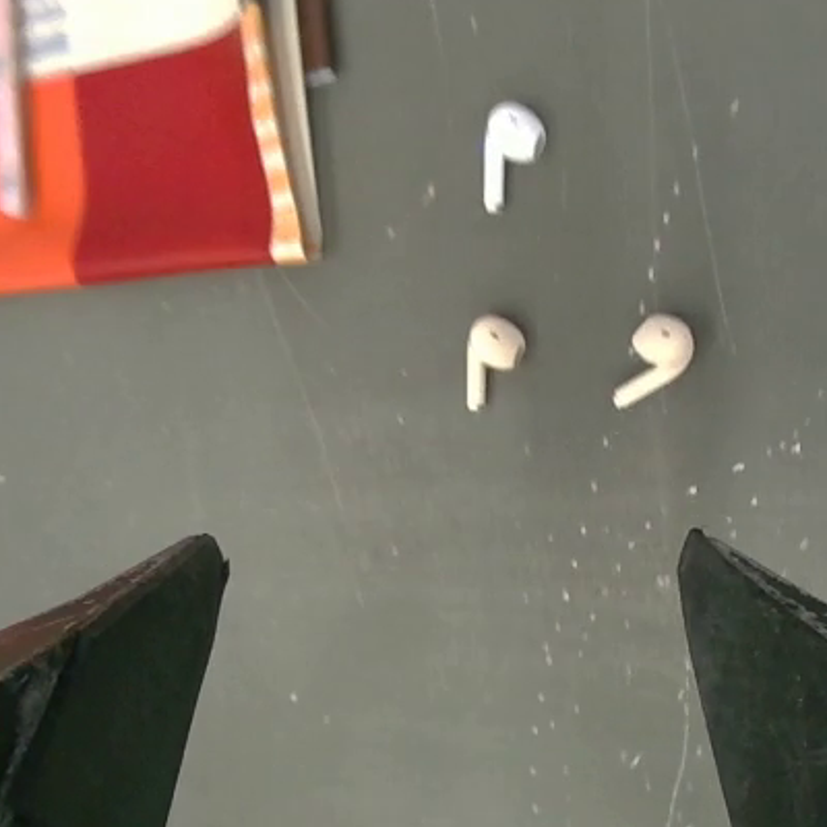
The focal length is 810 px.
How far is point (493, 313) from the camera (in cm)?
26.8
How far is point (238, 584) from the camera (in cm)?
32.0
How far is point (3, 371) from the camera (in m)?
0.350
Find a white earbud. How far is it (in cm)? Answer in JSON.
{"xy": [662, 340], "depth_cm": 23.9}
